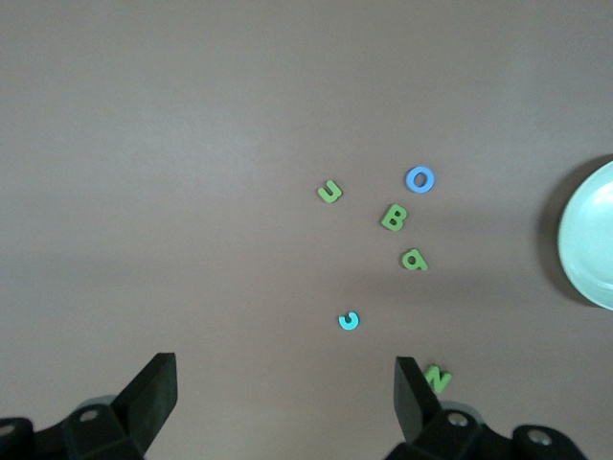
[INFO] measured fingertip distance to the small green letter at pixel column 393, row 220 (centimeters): 35
